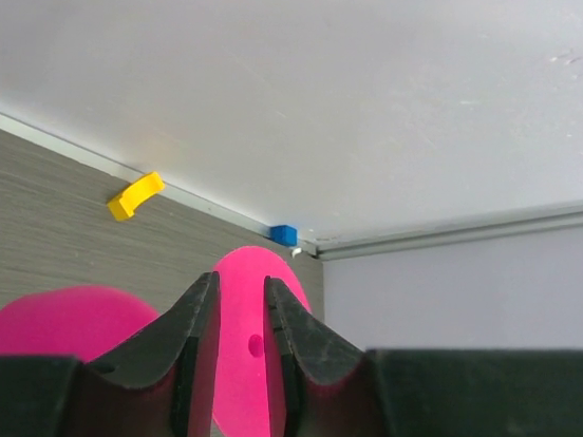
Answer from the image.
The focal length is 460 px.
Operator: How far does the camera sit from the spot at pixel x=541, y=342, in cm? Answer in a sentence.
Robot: It's roughly 77.1 centimetres from the lens.
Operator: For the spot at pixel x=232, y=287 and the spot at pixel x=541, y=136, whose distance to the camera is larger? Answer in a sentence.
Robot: The spot at pixel x=541, y=136 is the more distant one.
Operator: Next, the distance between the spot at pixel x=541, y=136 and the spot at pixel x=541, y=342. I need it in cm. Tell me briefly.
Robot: About 38.9 centimetres, straight-line.
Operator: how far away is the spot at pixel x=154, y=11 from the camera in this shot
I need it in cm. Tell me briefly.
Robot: Maybe 33.3 centimetres.
